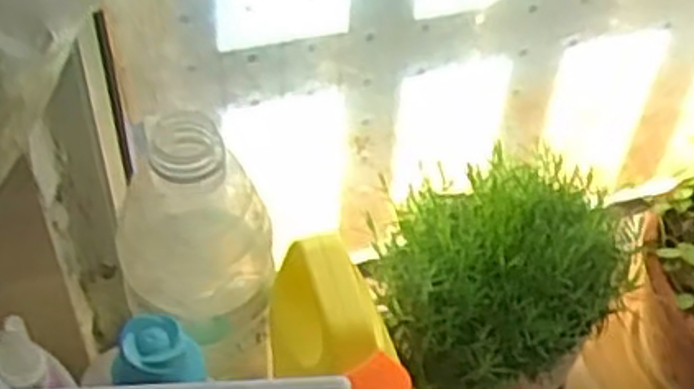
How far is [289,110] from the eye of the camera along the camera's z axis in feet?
2.265

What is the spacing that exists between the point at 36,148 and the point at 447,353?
0.872ft

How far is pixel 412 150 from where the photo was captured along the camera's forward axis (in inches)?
29.23

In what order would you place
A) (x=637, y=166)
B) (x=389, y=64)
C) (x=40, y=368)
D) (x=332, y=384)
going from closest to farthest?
(x=332, y=384), (x=40, y=368), (x=389, y=64), (x=637, y=166)

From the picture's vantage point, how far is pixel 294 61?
648 mm

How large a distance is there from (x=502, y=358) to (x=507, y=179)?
0.450 feet

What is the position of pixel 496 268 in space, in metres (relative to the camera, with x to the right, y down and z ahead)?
(0.095, 0.047, 0.647)

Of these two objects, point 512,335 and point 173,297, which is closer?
point 512,335

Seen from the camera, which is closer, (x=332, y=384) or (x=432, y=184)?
(x=332, y=384)

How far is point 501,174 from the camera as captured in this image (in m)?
0.704

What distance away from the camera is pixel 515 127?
0.758m

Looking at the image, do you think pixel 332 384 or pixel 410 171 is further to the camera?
pixel 410 171

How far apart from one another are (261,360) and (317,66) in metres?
0.191

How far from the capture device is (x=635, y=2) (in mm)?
707

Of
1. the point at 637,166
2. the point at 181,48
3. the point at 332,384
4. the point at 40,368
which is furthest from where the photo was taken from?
the point at 637,166

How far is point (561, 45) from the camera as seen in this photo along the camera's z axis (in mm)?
713

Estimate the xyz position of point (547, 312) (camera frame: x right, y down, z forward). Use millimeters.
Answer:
(126, 74, 635)

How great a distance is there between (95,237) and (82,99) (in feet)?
0.380

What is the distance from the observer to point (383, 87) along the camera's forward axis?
0.690 metres

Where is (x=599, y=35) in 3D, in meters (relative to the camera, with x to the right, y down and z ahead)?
(0.179, -0.113, 0.720)

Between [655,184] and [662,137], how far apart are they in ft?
0.201

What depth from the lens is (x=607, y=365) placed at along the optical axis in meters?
0.791

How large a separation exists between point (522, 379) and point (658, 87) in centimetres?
28.0
